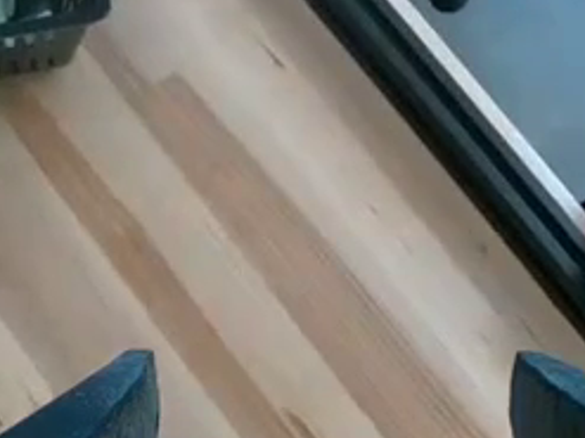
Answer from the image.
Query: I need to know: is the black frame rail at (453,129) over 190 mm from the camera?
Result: yes
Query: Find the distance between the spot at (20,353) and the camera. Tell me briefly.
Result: The spot at (20,353) is at a depth of 272 mm.
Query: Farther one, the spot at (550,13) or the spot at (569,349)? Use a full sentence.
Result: Of the spot at (550,13) and the spot at (569,349), the more distant from the viewpoint is the spot at (550,13).
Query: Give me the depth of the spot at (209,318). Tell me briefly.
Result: The spot at (209,318) is at a depth of 292 mm.
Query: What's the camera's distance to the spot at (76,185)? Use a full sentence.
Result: Measured from the camera, the spot at (76,185) is 298 mm away.
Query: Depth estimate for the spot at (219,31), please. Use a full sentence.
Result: The range from the camera to the spot at (219,31) is 336 mm.
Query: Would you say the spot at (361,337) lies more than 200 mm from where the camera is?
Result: yes
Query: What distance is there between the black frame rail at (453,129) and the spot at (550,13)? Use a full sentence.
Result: The actual distance between the black frame rail at (453,129) and the spot at (550,13) is close to 1381 mm.
